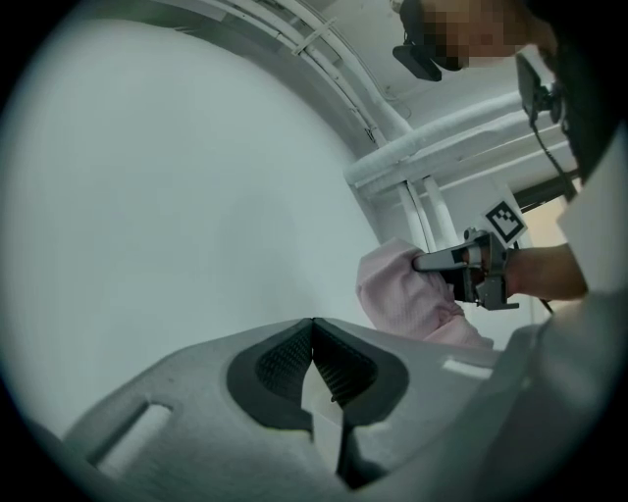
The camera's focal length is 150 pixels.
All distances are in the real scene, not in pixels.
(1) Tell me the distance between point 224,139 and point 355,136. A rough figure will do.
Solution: 1.58 m
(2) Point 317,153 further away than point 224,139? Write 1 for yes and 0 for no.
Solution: 1
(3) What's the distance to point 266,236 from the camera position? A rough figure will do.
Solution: 0.40 m
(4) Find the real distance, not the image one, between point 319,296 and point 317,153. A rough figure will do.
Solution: 0.76 m
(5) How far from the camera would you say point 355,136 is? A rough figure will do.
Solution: 1.39 m
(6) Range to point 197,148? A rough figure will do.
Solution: 0.29 m
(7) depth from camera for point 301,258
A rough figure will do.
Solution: 0.48 m
